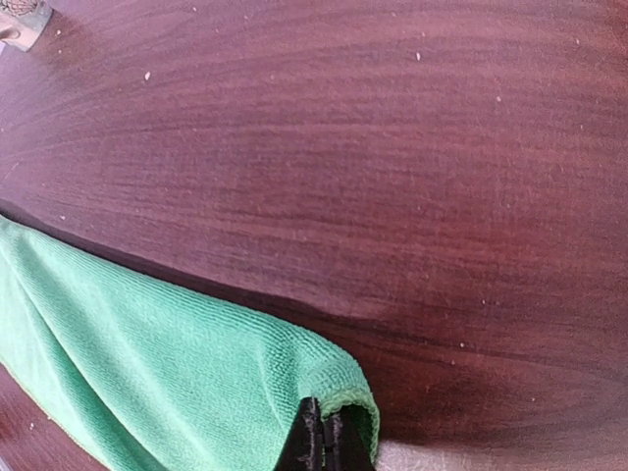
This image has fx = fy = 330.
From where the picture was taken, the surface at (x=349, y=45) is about 5.2 inches away.
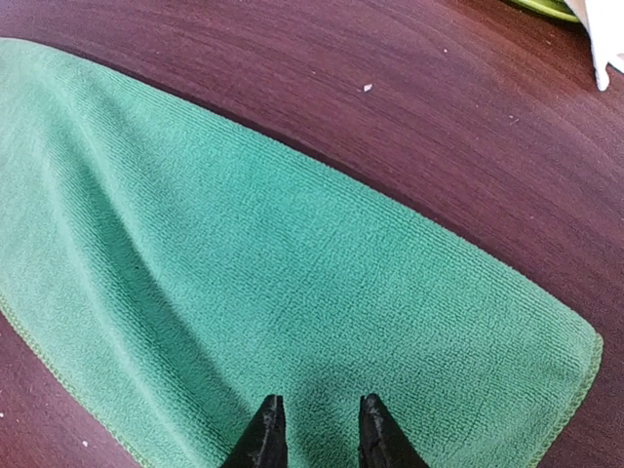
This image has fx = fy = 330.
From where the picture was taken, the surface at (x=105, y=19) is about 7.0 inches away.
